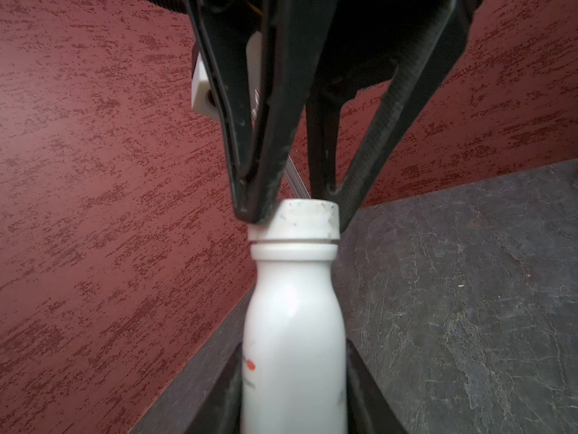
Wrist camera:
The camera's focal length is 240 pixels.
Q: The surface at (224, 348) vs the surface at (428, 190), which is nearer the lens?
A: The surface at (224, 348)
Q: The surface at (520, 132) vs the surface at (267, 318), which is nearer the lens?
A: The surface at (267, 318)
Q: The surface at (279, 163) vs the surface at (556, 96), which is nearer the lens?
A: The surface at (279, 163)
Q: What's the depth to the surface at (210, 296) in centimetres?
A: Roughly 55.1 cm
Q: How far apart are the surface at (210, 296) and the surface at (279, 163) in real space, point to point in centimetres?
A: Roughly 54.6 cm
